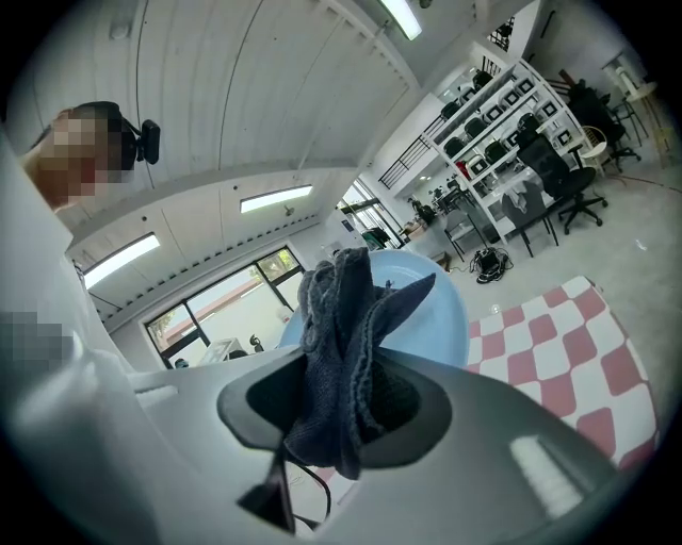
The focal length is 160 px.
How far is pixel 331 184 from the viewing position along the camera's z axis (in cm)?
368.1

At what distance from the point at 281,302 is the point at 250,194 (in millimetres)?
2366

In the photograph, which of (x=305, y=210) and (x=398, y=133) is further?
(x=398, y=133)

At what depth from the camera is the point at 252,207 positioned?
1928mm

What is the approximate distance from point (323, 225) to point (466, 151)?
386.4 cm

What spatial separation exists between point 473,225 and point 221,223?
13.454ft

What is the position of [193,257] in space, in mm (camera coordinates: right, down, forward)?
(-2604, -181, 2360)

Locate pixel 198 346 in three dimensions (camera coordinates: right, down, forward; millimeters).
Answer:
(-2604, 1507, 2304)

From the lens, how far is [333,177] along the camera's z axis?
11.136ft

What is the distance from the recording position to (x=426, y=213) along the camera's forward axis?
6421 millimetres

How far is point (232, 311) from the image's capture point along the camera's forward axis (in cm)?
297.7

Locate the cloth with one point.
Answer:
(344, 329)

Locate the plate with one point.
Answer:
(442, 303)

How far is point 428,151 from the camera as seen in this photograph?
5576 millimetres

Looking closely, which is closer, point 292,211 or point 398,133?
point 292,211

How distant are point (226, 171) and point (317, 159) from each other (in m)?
1.530

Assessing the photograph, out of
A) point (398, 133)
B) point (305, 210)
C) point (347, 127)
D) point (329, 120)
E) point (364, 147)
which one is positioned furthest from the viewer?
point (398, 133)

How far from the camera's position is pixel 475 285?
5.365 feet

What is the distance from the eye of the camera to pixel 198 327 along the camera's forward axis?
8.092ft
